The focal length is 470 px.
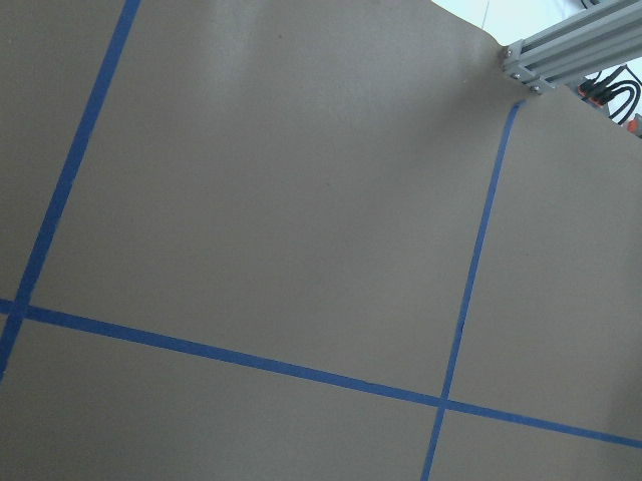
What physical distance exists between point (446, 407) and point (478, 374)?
0.05m

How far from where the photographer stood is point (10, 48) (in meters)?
0.33

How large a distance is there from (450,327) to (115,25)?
0.42m

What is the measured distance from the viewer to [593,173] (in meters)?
0.59

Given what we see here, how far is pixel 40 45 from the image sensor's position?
13.47 inches

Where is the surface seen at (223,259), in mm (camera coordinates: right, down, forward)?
(-84, 13, 397)

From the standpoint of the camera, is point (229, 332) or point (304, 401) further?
point (304, 401)

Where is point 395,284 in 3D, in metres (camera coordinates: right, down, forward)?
(0.075, 0.041, 0.469)

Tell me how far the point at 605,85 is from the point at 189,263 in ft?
2.14

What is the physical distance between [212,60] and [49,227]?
0.19m

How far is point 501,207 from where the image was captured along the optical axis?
528 mm

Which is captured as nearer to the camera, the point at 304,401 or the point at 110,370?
the point at 110,370

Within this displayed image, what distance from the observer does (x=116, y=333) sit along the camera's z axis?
363 millimetres

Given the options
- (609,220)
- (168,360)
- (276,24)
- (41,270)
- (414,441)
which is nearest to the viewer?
(41,270)

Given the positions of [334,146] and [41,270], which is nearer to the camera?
[41,270]

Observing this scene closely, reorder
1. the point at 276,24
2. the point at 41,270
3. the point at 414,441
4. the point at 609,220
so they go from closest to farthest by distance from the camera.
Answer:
1. the point at 41,270
2. the point at 276,24
3. the point at 414,441
4. the point at 609,220

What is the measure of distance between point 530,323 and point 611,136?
276mm

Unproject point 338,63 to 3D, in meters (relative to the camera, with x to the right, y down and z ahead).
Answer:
(0.016, -0.171, 0.444)

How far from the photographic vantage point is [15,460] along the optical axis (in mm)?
333

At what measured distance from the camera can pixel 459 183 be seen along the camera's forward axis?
0.50 metres

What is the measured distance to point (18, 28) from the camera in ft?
1.10

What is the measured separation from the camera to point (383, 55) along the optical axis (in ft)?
1.52

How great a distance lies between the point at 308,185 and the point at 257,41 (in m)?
0.13
